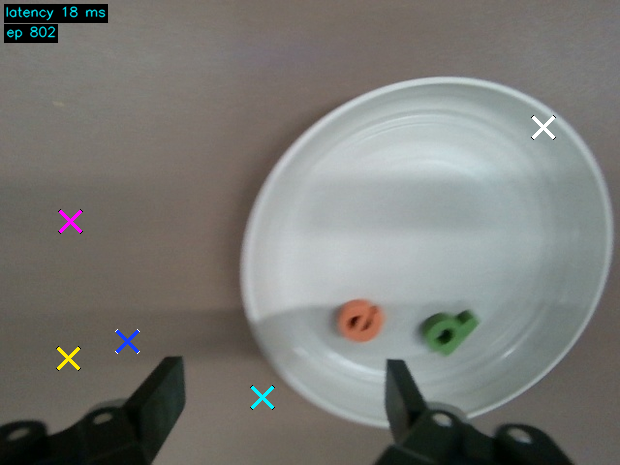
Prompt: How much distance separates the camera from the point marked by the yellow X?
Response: approx. 23.0 centimetres

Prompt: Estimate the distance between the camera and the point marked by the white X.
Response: approx. 18.6 centimetres

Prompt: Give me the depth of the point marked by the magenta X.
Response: approx. 20.7 centimetres

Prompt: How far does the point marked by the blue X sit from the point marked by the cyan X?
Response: approx. 9.2 centimetres

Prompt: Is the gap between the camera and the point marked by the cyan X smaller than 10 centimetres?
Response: no

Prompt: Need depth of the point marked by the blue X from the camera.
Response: approx. 22.9 centimetres

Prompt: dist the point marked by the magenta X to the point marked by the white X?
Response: approx. 25.6 centimetres

